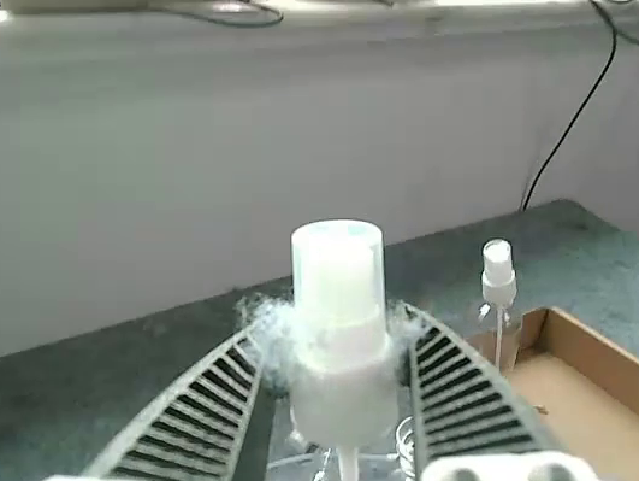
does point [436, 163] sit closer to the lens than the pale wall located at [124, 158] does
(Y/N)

N

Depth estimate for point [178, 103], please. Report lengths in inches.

18.4 inches

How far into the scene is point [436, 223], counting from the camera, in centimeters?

69.2 centimeters

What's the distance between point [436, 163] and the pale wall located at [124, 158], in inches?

13.9 inches

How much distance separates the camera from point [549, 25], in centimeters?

59.4 centimeters

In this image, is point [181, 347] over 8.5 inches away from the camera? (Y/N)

Y

